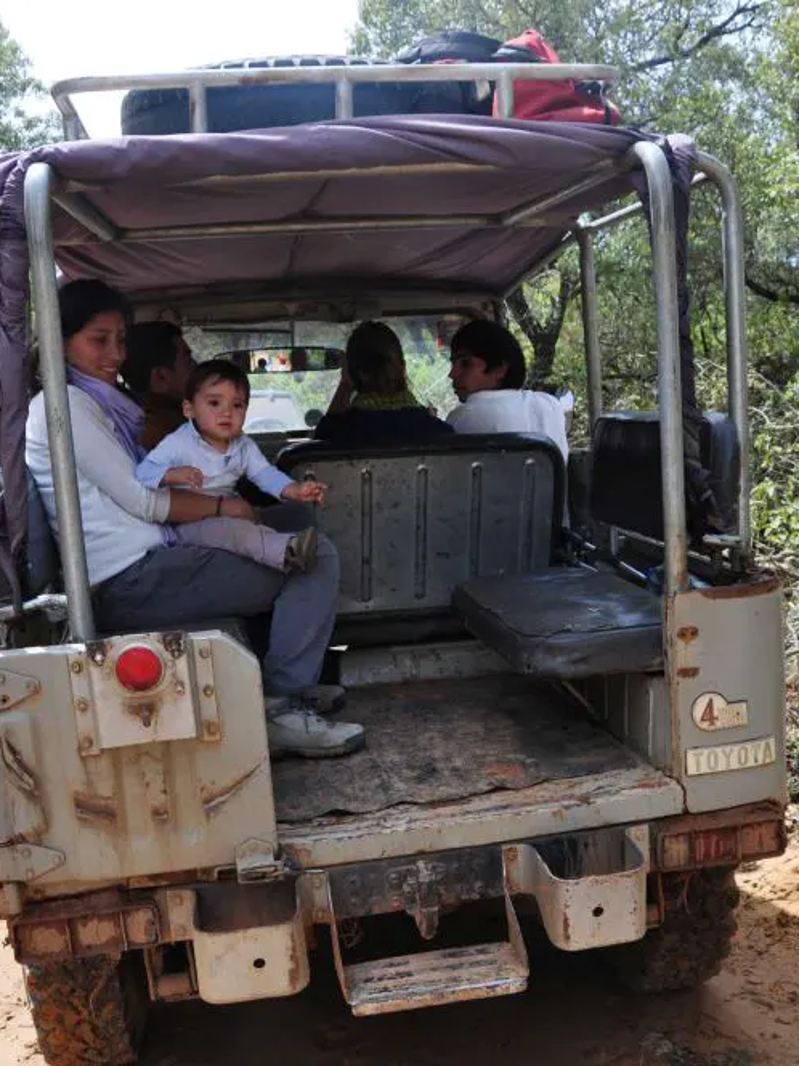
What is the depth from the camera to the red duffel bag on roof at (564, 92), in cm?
371.7
